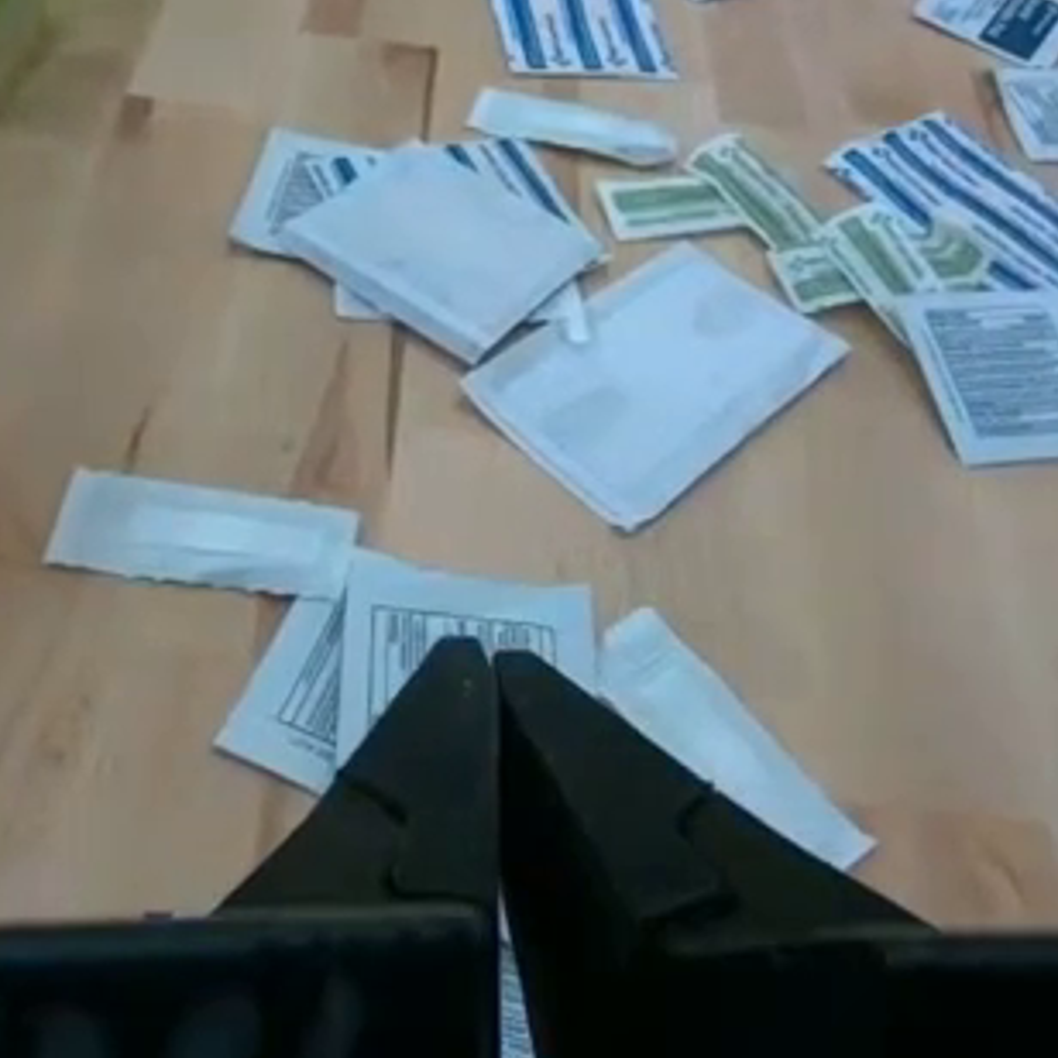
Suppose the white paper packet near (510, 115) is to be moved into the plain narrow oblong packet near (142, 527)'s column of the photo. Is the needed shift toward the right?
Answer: No.
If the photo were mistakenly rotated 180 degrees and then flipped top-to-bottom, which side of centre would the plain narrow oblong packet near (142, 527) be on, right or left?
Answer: Right.
